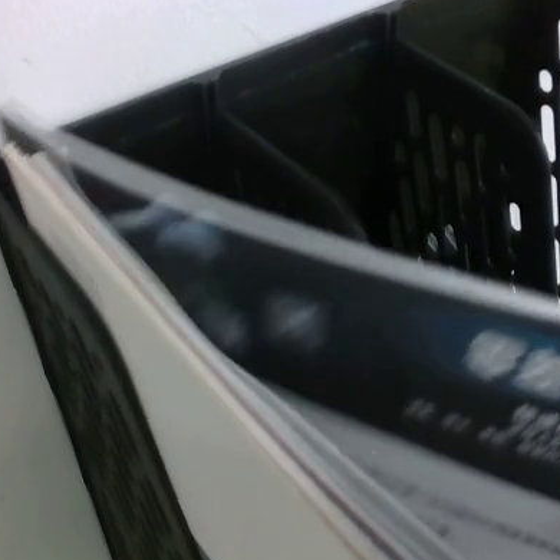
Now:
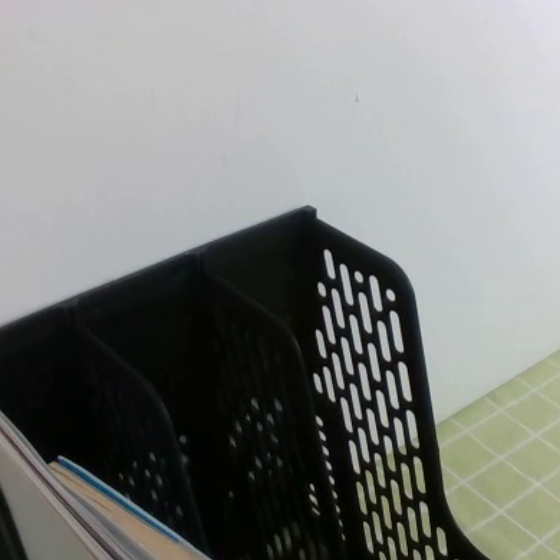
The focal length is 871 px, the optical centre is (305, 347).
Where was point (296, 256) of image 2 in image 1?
[514, 28]
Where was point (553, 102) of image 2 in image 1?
out of view
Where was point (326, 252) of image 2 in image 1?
out of view
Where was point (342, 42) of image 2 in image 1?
out of view
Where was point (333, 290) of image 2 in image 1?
out of view
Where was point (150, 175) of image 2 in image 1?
out of view
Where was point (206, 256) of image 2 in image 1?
[397, 16]
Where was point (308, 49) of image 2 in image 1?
out of view
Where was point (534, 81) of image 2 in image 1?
out of view
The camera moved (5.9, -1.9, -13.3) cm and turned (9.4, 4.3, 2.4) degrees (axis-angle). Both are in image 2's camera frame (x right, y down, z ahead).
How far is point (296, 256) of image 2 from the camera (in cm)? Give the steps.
Match in image 1: (514, 28)
Lens distortion: small
Corrected for the turn = (514, 28) rotated by (-9.4, -4.3, -2.4) degrees = (428, 179)
Disparity in x = 428 - 296 = 132 px
Pixels from centre = 428 - 305 = 123 px
Depth = (focal length * move right - pixels from centre * move ahead) / disparity = (871 * 5.9 - 123 * (-13.3)) / 132 = (5138.9 - (-1635.9)) / 132 = 6774.8 / 132 = 51.3 cm
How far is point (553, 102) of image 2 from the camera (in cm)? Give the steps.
Match in image 1: out of view, so can't triangulate
Estimated depth: about 64.6 cm
